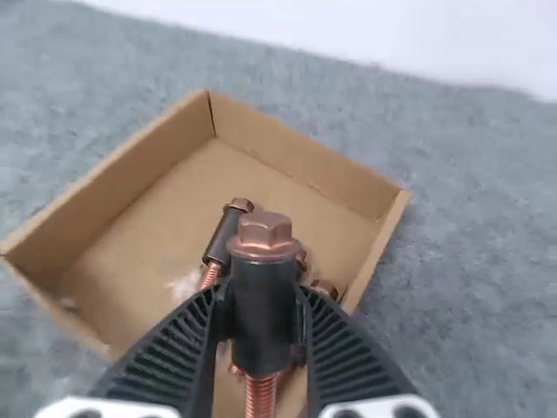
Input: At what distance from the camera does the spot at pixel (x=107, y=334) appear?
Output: ~211 millimetres.
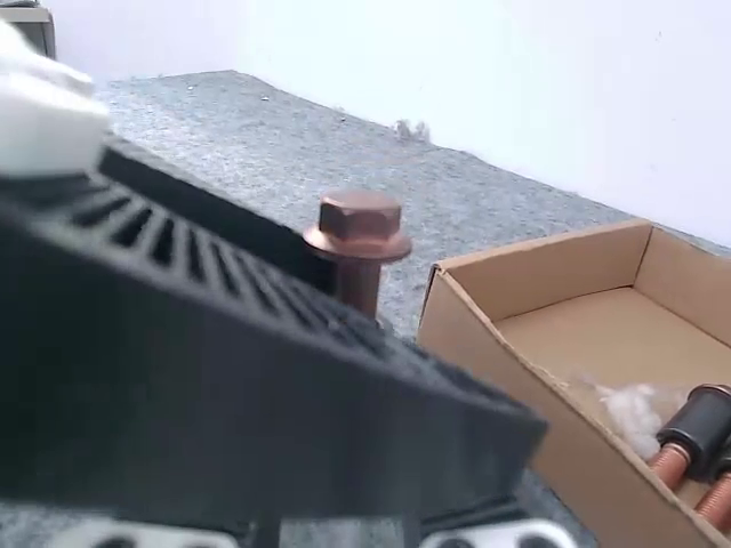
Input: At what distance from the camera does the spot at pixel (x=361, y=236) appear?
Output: ~97 millimetres.
